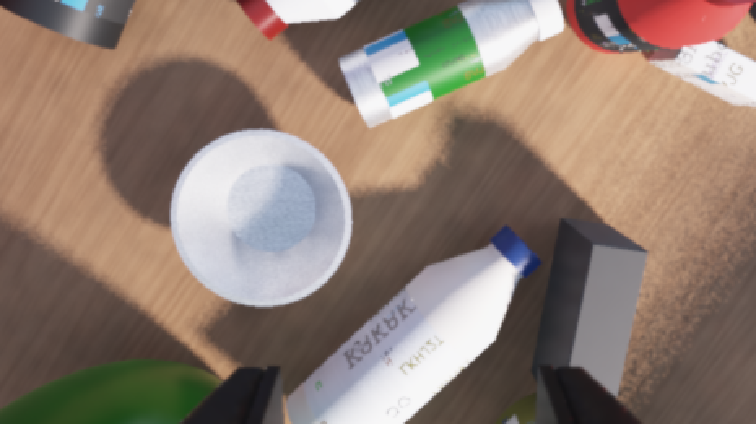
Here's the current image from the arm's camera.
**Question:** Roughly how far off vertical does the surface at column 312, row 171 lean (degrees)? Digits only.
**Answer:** 31

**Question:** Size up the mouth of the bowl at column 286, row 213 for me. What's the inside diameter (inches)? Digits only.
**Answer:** 3.7

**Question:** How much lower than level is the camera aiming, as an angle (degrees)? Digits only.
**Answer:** 79

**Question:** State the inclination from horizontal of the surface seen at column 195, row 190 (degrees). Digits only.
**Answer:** 59

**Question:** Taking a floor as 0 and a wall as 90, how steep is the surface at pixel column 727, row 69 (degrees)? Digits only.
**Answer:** 0

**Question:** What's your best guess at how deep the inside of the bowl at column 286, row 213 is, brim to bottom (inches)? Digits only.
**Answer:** 1.3

